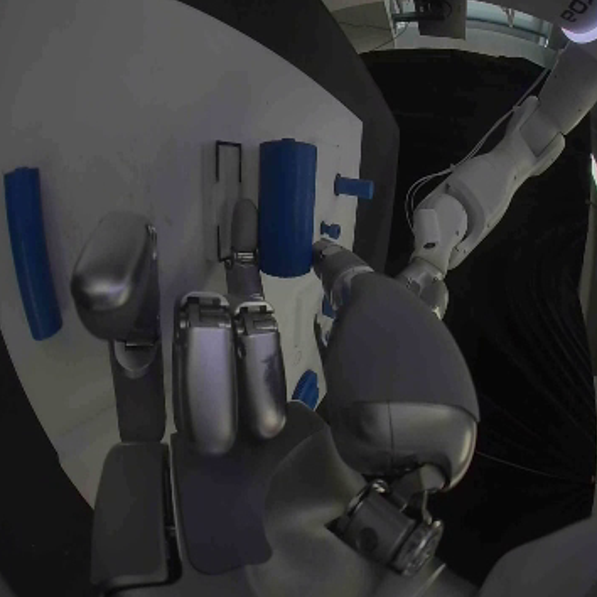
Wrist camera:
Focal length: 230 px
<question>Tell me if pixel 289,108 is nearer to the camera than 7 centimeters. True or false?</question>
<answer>false</answer>
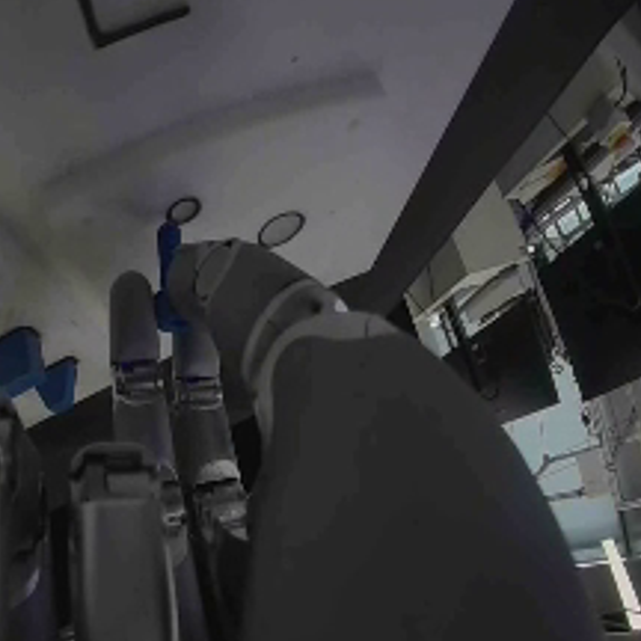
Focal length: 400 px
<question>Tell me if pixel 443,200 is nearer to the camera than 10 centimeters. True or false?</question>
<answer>false</answer>
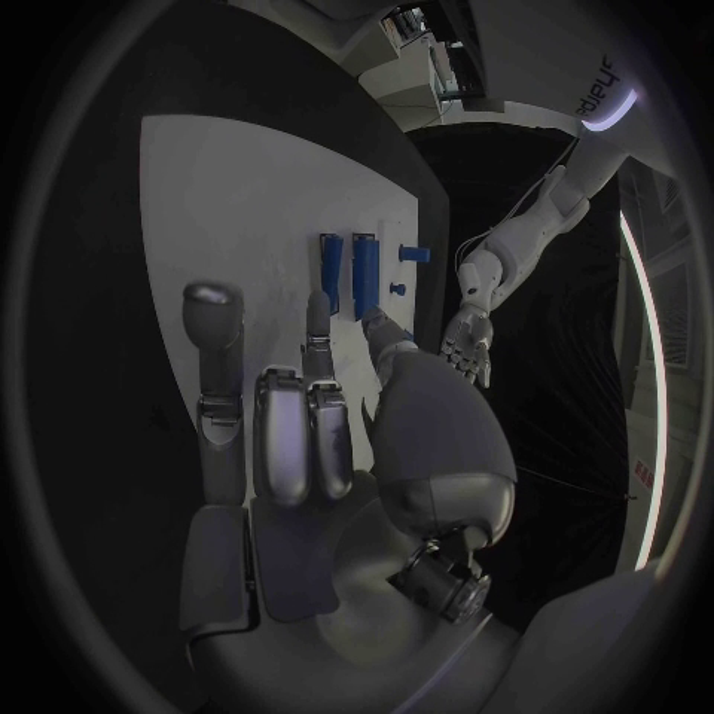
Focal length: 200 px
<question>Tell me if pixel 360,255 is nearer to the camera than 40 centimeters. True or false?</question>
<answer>true</answer>
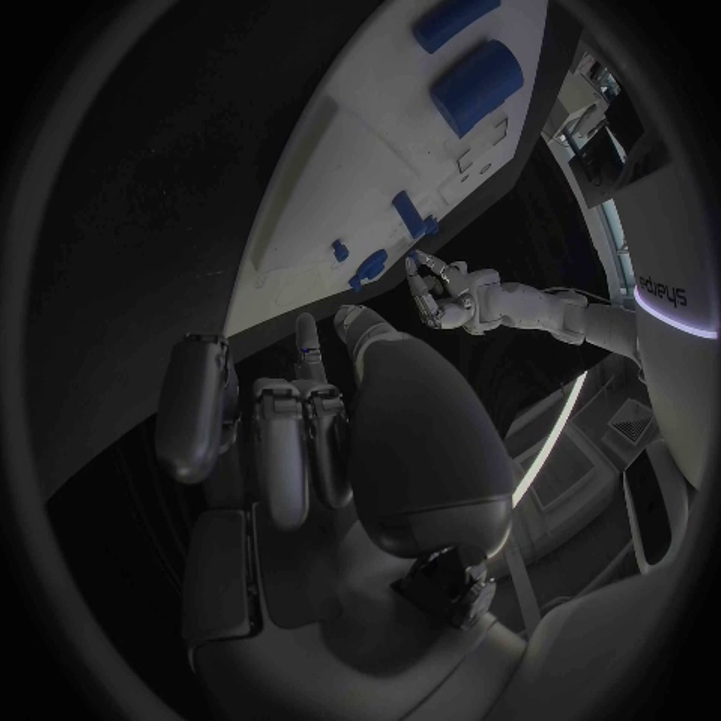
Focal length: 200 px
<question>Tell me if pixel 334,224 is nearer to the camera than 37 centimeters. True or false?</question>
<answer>true</answer>
